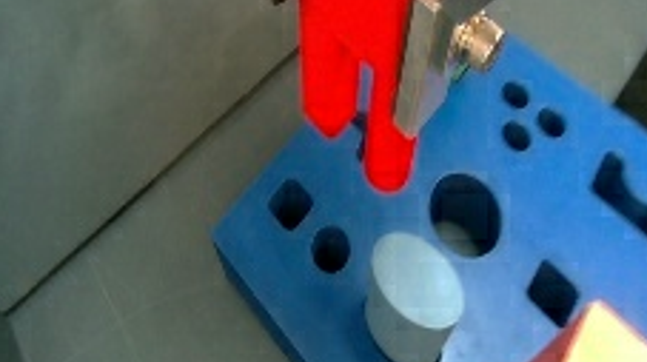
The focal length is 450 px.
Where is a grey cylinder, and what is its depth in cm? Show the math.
Position in the image: (414, 300)
Endpoints: (382, 350), (433, 248)
Size in pixels = sqrt((433 - 382)^2 + (350 - 248)^2) = 114 px
Physical size: about 5.3 cm
Distance from the camera = focal length * physical size / size in pixels = 450 * 5.3 / 114 = 20.9 cm
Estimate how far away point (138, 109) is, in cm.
32.6
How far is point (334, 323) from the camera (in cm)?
24.0
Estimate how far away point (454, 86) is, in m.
0.31
